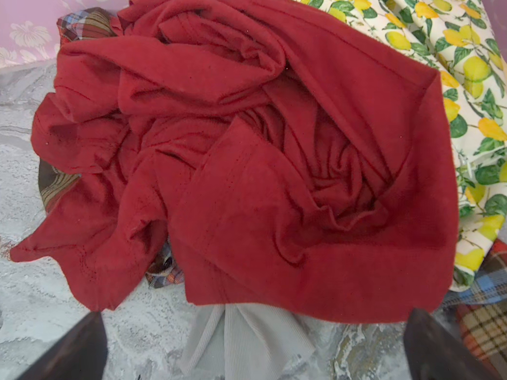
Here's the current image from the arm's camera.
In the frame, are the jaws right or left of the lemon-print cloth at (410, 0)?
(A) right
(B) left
B
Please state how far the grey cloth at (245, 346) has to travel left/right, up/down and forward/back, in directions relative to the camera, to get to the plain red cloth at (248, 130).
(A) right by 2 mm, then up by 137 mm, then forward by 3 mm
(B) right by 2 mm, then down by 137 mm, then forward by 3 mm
A
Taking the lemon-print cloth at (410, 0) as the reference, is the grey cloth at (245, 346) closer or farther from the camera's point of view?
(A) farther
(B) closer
B
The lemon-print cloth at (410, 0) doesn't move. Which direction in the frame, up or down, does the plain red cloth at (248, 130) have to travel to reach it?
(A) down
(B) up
B
